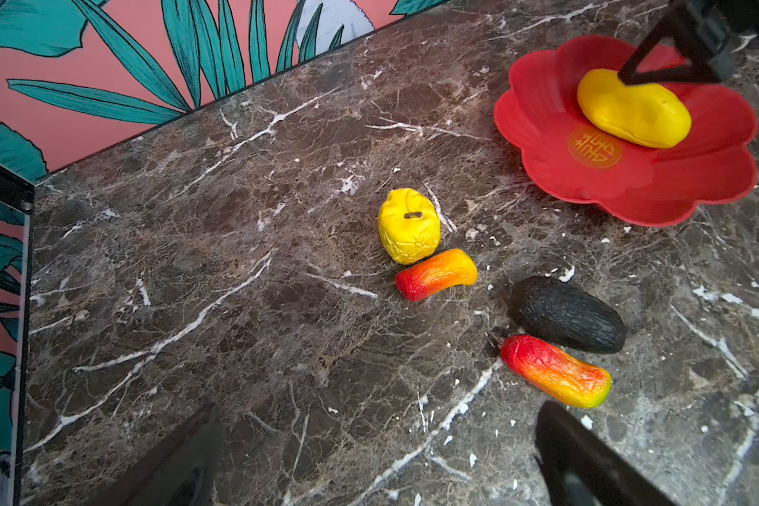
Q: the curved red-and-yellow fruit at 573,381 how wide
A: approx. 3.5 cm
Q: i need the depth for the red flower-shaped fruit bowl
A: approx. 36.0 cm
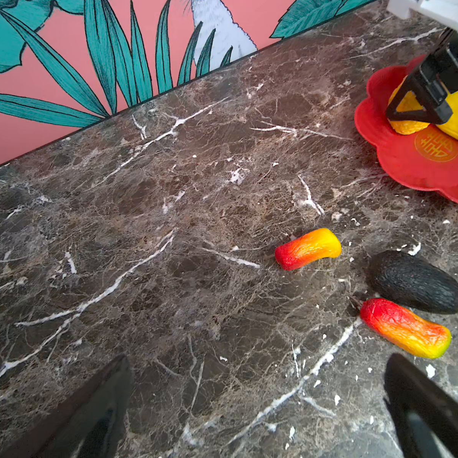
Q: i need the depth for the curved red-and-yellow fruit at 415,334
A: approx. 25.7 cm
